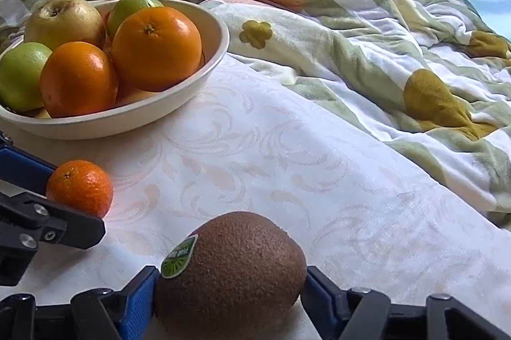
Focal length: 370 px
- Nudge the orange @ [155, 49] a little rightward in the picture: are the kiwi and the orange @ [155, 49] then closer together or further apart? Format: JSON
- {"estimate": "closer together"}
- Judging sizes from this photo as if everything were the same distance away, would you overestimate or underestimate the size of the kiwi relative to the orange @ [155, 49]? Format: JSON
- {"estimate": "overestimate"}
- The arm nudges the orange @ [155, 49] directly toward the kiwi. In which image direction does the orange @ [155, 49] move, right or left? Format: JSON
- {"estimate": "right"}
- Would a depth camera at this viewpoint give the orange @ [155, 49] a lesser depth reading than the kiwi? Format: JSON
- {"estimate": "no"}
